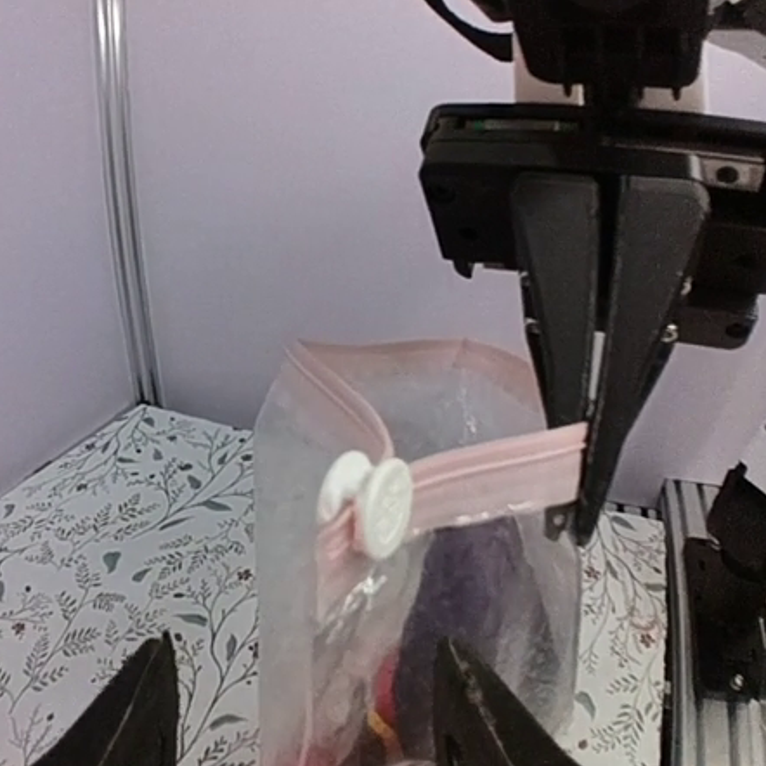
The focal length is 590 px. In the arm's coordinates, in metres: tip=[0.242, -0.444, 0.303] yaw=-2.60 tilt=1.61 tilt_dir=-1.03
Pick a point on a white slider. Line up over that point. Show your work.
White slider: pixel (371, 499)
Where the gripper would land: below the picture
Offset right in the picture ≈ 0.010 m
Offset up in the picture ≈ 0.008 m
Picture right, in the arm's axes = (cos(yaw), sin(yaw)) = (cos(-2.60), sin(-2.60)) = (-0.857, -0.516)
Picture up, in the arm's axes = (-sin(yaw), cos(yaw)) = (0.516, -0.857)
Move = offset right · picture right + offset up · picture up = 0.010 · (-0.857, -0.516) + 0.008 · (0.516, -0.857) = (-0.004, -0.012) m
New position = tip + move = (0.242, -0.444) + (-0.004, -0.012) = (0.238, -0.456) m
Distance to move = √((-0.004)² + (-0.012)²) = 0.013 m
Lined up before moving (within 0.02 m)? 0.013 < 0.02, so yes
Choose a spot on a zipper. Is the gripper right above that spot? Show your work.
Zipper: pixel (482, 473)
Where the gripper would land: below the picture
Offset right in the picture ≈ 0.032 m
Offset up in the picture ≈ 0.020 m
Picture right, in the arm's axes = (cos(yaw), sin(yaw)) = (cos(-2.60), sin(-2.60)) = (-0.857, -0.516)
Picture up, in the arm's axes = (-sin(yaw), cos(yaw)) = (0.516, -0.857)
Move = offset right · picture right + offset up · picture up = 0.032 · (-0.857, -0.516) + 0.020 · (0.516, -0.857) = (-0.017, -0.034) m
New position = tip + move = (0.242, -0.444) + (-0.017, -0.034) = (0.225, -0.478) m
Distance to move = √((-0.017)² + (-0.034)²) = 0.038 m
Lined up (within 0.02 m)? 0.038 ≥ 0.02, so no
